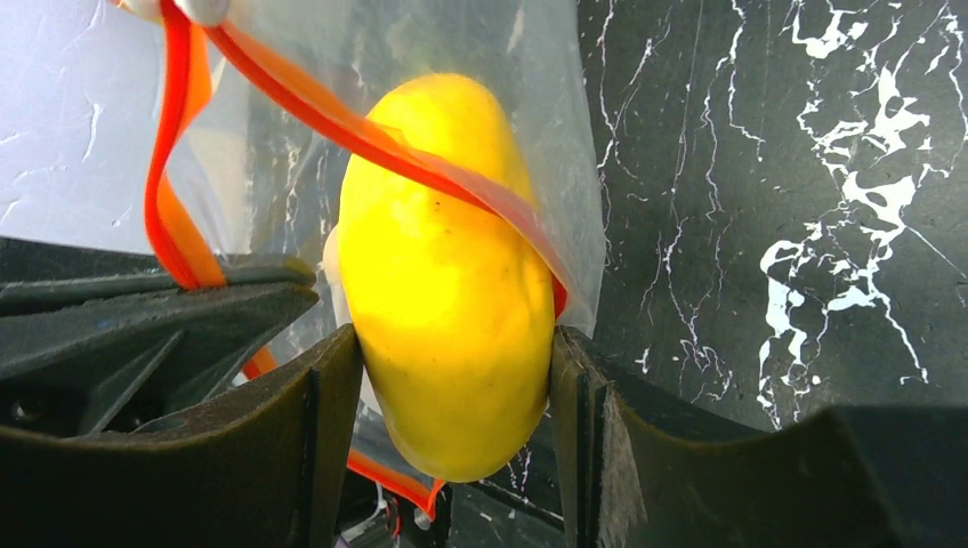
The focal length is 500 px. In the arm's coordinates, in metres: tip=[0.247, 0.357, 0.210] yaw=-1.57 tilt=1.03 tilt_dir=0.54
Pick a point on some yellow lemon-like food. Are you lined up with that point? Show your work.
Yellow lemon-like food: at (445, 276)
Going straight down, the gripper lands at: (672, 294)
Offset right in the image ≈ 0.020 m, ignoring height (the point only appears left of the landing spot because of the viewpoint)
Offset up in the image ≈ 0.019 m
Image right, in the arm's axes = (cos(yaw), sin(yaw)) = (cos(-1.57), sin(-1.57)) = (0.001, -1.000)
Image up, in the arm's axes = (-sin(yaw), cos(yaw)) = (1.000, 0.001)
Move = offset right * image right + offset up * image up = 0.020 * (0.001, -1.000) + 0.019 * (1.000, 0.001) = (0.019, -0.020) m
Target = tip + move = (0.247, 0.357) + (0.019, -0.020) = (0.266, 0.337) m
Distance to move = sqrt(0.019^2 + (-0.020)^2) = 0.028 m
Lined up (within 0.02 m)? 0.028 >= 0.02, so no
